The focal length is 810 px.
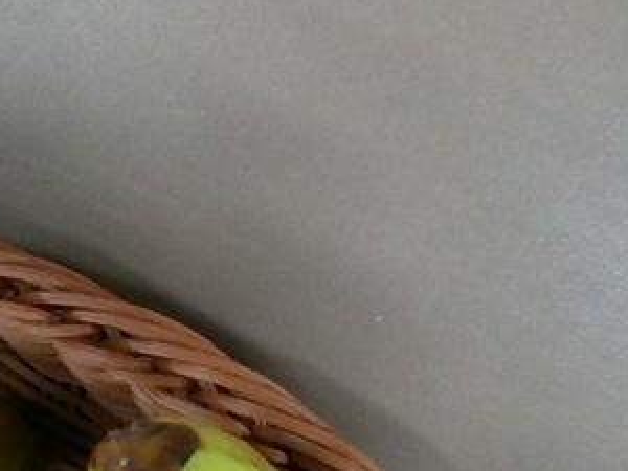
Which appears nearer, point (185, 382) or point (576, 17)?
point (185, 382)

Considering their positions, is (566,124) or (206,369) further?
(566,124)

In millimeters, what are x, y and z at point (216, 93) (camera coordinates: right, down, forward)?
(-28, -40, 233)

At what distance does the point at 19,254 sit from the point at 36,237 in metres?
0.063

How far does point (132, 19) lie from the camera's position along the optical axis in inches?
9.23

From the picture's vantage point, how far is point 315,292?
0.760 ft

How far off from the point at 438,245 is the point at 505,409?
50 millimetres

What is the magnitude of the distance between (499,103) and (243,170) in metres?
0.072

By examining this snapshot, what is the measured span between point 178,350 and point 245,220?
2.58 inches

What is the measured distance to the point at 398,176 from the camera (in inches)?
8.98

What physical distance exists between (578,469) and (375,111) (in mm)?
115

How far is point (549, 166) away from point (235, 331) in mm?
99

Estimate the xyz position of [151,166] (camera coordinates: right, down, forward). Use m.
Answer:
(-0.047, -0.020, 0.235)

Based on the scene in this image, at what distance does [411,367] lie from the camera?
9.04 inches

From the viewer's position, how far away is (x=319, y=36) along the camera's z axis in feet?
0.752

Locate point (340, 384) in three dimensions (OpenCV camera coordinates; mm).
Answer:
(7, 43, 232)

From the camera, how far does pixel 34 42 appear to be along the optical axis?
23.8 centimetres

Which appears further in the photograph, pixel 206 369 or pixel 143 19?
pixel 143 19

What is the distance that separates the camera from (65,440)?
0.226 metres

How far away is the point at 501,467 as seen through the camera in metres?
0.228

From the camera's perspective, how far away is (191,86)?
233 millimetres
